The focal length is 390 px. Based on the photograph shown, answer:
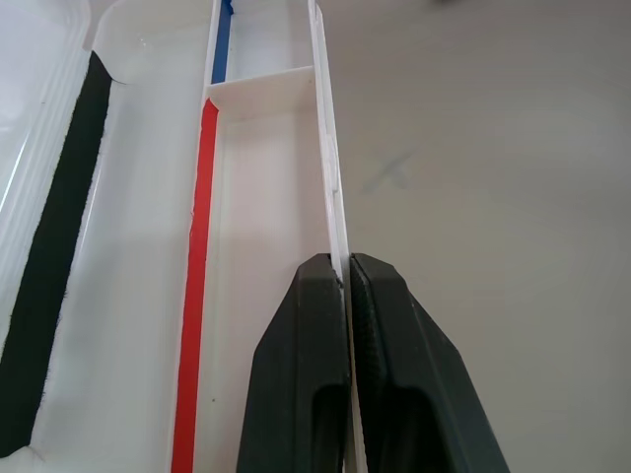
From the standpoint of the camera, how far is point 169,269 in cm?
12.2

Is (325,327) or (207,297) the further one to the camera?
(207,297)

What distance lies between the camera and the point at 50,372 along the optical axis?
0.376 feet

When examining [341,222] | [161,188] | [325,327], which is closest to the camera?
[325,327]

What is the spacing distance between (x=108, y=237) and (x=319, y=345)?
9.8cm

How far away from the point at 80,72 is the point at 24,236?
67 millimetres

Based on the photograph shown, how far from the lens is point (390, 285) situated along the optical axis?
0.075 m

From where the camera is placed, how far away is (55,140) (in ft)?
0.435

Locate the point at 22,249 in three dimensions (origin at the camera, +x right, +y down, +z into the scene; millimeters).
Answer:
(-90, 4, 119)

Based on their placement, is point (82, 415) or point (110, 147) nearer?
point (82, 415)

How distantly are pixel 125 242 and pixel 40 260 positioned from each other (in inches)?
0.98

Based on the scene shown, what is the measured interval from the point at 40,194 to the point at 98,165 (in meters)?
0.025

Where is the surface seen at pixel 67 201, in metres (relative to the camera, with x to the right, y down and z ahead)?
(-0.084, -0.012, 0.131)

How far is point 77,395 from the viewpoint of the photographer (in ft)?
0.359

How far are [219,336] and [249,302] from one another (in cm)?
1.3

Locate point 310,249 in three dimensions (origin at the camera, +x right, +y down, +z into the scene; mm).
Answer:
(-2, 4, 116)

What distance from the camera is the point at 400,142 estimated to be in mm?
184

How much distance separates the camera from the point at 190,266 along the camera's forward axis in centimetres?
11.5

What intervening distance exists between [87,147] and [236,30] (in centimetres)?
7.5

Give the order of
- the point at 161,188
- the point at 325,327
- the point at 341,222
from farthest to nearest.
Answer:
1. the point at 161,188
2. the point at 341,222
3. the point at 325,327

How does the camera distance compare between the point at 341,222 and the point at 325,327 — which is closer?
the point at 325,327

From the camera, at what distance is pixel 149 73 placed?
0.520 feet

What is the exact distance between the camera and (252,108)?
142 mm
